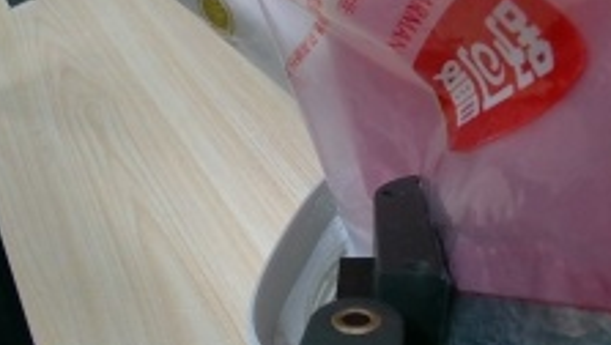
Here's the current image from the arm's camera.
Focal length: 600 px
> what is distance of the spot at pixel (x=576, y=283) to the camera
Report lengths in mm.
About 62 mm.
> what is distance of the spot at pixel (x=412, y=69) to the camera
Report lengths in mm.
About 93 mm.
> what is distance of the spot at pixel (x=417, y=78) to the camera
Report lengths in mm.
About 93 mm.
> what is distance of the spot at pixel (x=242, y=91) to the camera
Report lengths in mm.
About 372 mm.
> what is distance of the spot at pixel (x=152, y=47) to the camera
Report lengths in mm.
About 425 mm.
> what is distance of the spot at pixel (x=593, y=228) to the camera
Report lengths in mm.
About 59 mm.
